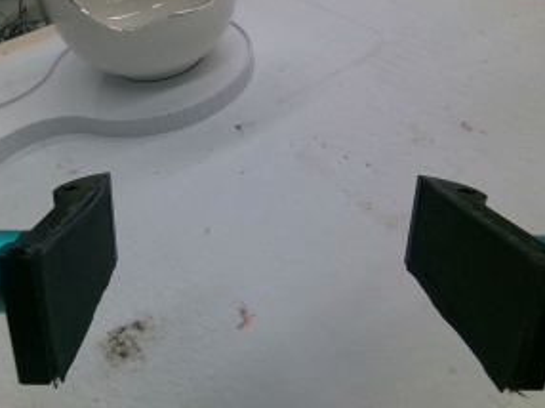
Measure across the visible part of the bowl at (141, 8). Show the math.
Actual span ~ 12.2 cm
Opposite edges: (50, 15), (231, 15)
Span in pixels = 231 - 50 = 181 px
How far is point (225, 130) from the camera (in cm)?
29.1
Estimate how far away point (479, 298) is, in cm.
7.9
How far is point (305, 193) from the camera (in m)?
0.242
